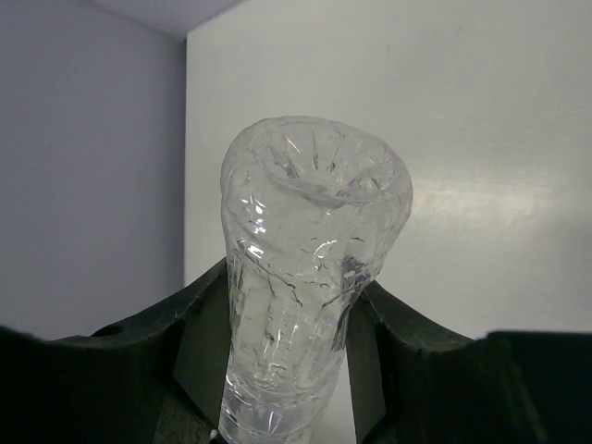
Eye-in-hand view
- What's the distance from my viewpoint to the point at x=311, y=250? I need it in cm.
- Estimated at 11.7 centimeters.
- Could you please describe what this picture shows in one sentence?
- A clear, shiny, plastic-looking object sits between two black gripper fingers, above a plain whitish surface with a grey area to the left.
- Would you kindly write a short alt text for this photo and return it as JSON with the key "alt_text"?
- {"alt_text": "Clear plastic object between black gripper fingers over a pale surface"}
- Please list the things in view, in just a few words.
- clear plastic object, black gripper fingers, whitish surface, grey area
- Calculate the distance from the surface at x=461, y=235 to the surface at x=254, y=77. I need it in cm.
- Best guess: 41.0 centimeters.
